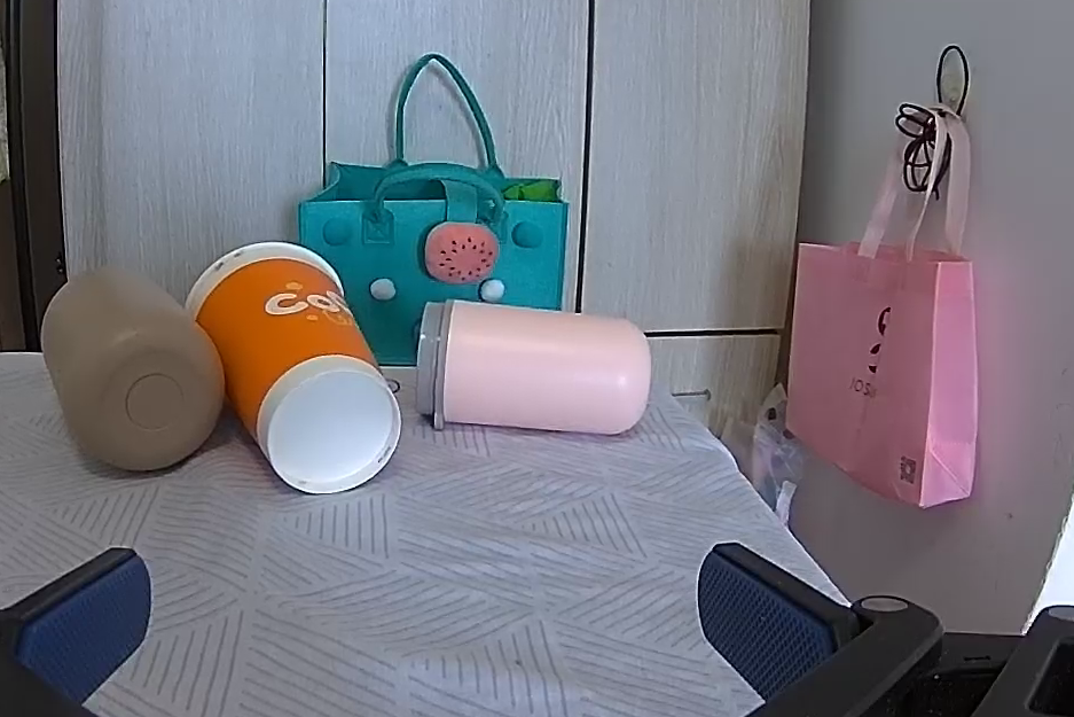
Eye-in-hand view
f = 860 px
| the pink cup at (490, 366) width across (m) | 0.058 |
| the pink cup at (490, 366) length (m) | 0.114 |
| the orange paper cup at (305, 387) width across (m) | 0.064 |
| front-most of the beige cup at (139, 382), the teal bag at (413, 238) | beige cup |
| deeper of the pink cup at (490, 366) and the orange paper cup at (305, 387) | pink cup |
